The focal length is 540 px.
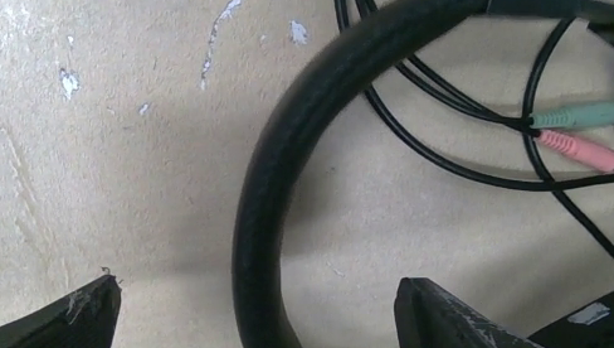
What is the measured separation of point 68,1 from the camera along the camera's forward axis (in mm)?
157

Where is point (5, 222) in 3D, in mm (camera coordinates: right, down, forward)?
(-96, 16, 170)

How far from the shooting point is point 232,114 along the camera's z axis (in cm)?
17.3

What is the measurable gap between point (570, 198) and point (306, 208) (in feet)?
0.328

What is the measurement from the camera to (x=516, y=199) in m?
0.198

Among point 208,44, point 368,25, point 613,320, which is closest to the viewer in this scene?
point 368,25

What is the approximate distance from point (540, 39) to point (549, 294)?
0.098 meters

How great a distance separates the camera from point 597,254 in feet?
0.690

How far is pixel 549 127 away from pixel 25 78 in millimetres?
174

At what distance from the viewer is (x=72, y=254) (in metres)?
0.176

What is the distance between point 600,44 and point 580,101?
0.065 feet

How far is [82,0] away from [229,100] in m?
0.051

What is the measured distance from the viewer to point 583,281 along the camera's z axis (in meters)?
0.213

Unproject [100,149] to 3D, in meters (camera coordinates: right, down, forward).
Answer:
(-0.065, -0.008, 0.169)

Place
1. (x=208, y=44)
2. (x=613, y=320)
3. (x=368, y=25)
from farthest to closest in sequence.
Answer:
(x=613, y=320) > (x=208, y=44) > (x=368, y=25)

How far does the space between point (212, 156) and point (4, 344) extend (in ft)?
0.305

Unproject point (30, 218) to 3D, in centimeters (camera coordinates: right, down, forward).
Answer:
(-8.9, 1.4, 17.1)

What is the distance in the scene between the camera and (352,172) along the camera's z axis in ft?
0.606

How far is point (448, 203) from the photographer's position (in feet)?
0.636

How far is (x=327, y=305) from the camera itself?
0.644 ft

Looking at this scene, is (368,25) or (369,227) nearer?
(368,25)

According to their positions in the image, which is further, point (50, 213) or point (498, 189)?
point (498, 189)

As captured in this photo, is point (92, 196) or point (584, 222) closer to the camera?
point (92, 196)
